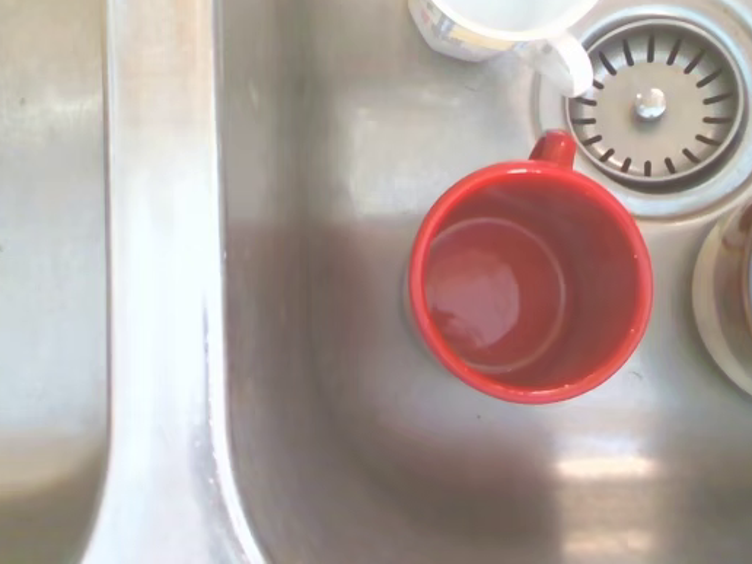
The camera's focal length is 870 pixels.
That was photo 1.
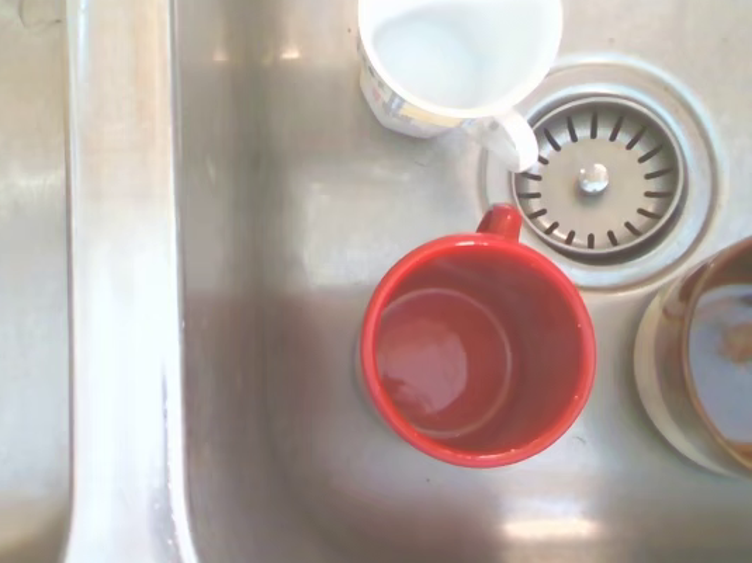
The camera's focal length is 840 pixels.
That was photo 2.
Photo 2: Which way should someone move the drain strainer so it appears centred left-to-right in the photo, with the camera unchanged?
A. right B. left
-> B
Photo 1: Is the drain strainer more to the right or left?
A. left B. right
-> B
